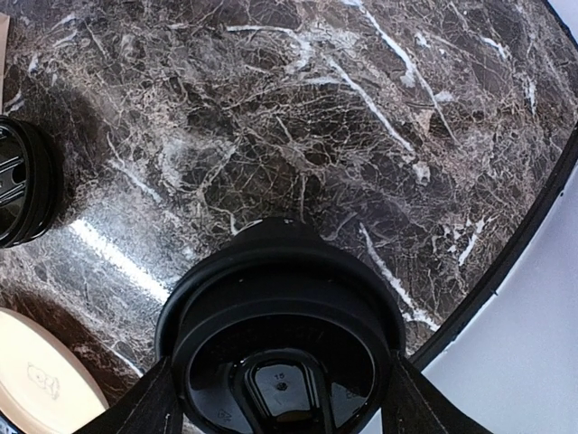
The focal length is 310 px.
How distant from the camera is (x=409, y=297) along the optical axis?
8.41 inches

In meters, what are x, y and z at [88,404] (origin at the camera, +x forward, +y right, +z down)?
(0.221, -0.185, 0.180)

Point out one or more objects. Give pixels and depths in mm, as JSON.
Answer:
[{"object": "coffee cup", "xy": [280, 316], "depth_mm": 80}]

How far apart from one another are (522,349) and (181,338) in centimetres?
27.9

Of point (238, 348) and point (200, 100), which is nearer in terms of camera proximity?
point (238, 348)

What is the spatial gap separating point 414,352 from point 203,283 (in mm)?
210

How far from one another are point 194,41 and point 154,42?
0.028m

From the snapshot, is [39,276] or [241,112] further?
[39,276]

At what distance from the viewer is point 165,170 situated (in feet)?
0.622

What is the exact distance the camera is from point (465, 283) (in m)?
0.213

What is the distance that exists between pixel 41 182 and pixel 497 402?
380 mm

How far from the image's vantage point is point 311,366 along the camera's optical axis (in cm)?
8.3

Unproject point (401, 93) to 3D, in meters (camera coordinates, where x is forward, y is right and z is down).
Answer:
(0.182, 0.079, -0.081)

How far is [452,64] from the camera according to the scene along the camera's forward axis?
0.580 feet

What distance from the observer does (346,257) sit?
94 millimetres

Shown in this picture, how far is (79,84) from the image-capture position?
0.174 metres

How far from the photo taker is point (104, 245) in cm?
20.0

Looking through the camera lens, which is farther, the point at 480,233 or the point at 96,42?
the point at 480,233
